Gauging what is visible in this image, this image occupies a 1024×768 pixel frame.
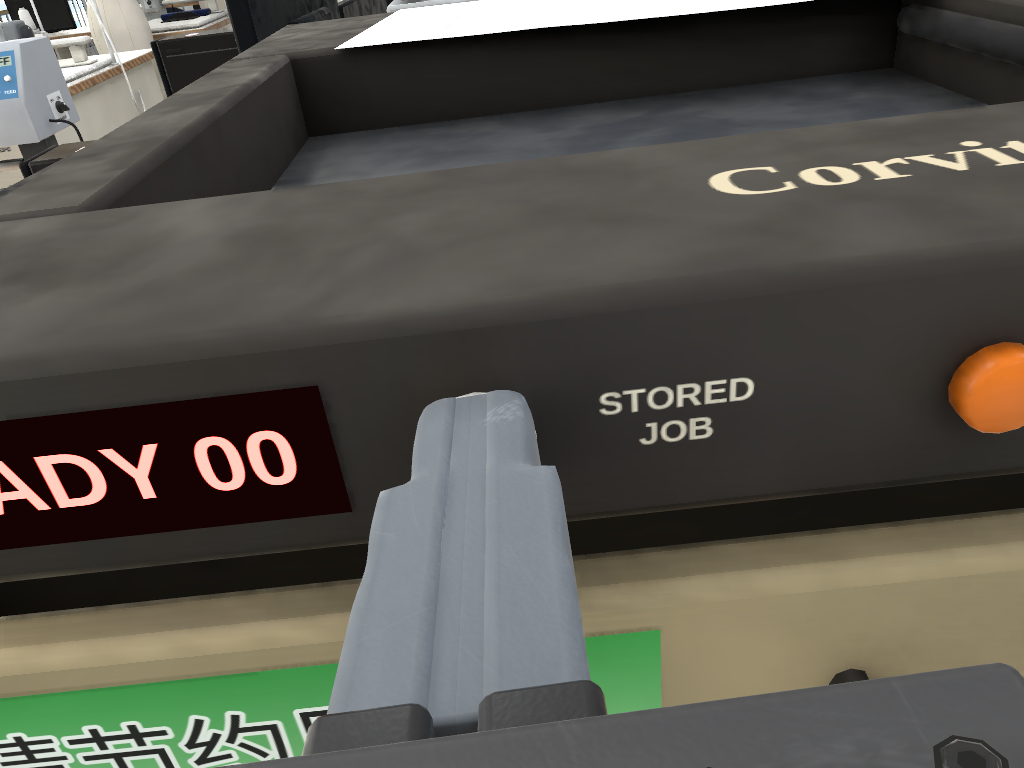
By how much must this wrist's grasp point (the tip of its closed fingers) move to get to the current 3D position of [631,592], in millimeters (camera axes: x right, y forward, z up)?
(30, 11, -29)

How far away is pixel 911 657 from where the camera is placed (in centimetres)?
17.5

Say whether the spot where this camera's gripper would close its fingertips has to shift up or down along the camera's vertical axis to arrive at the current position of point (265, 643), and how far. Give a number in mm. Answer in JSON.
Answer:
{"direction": "down", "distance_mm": 40}

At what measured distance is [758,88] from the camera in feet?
1.64

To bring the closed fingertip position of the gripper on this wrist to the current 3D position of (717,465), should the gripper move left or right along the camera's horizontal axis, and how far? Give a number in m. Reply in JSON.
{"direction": "right", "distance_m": 0.049}

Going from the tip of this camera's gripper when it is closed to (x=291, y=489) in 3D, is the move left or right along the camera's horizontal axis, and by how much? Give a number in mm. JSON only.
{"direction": "left", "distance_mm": 41}

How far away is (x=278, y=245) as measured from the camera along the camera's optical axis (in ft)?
0.62

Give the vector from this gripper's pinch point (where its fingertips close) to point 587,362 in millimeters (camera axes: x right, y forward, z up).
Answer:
(20, 1, 18)

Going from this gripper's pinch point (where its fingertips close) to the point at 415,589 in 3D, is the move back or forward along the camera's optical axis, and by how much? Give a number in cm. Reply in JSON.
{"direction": "back", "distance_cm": 5.6}

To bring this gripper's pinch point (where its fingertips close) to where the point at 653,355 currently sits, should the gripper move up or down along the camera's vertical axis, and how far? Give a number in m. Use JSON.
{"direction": "up", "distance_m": 0.020}

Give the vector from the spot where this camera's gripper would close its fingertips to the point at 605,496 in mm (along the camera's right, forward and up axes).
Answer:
(25, 19, -10)

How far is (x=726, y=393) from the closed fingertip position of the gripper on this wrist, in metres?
0.05

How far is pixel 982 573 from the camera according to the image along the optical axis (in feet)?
0.53

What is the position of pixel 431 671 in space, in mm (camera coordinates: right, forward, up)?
(-9, 85, -31)

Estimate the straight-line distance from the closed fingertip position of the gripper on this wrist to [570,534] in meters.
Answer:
0.06

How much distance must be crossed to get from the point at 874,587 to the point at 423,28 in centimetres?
47.5

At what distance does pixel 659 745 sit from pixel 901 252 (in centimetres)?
12.0

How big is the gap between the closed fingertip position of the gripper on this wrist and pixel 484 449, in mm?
26

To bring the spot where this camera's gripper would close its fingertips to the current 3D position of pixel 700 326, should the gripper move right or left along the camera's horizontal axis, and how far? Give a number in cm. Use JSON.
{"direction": "right", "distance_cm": 4.1}

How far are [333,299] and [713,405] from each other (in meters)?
0.08
